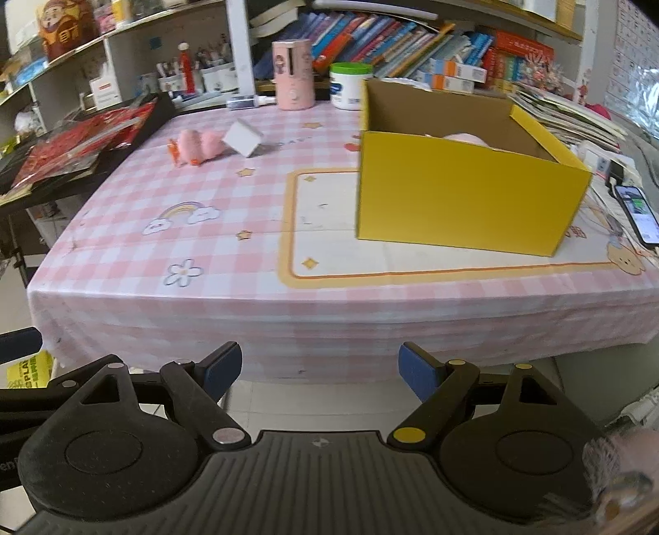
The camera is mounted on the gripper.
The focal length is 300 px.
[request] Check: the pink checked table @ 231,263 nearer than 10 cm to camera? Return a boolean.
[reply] False
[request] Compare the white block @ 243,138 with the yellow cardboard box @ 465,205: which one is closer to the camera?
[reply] The yellow cardboard box.
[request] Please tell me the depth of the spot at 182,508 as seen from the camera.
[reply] About 3.4 cm.
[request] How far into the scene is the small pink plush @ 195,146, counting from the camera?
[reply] About 41.5 cm.
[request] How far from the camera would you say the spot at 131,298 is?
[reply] About 26.9 cm.
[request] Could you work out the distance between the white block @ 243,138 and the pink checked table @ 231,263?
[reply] About 23.0 cm.
